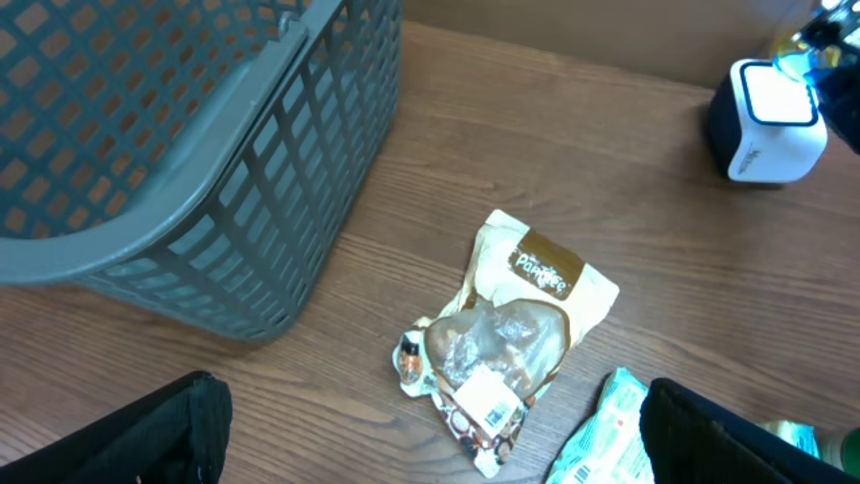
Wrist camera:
Where's the brown snack bag at 476,356 relative to the claw, left or right? Answer in a sentence.

To grasp the brown snack bag at 476,356, the jaws have to slide right.

Would the gripper still be short of the brown snack bag at 476,356 after advancing 96 mm in the direction it points?

Yes

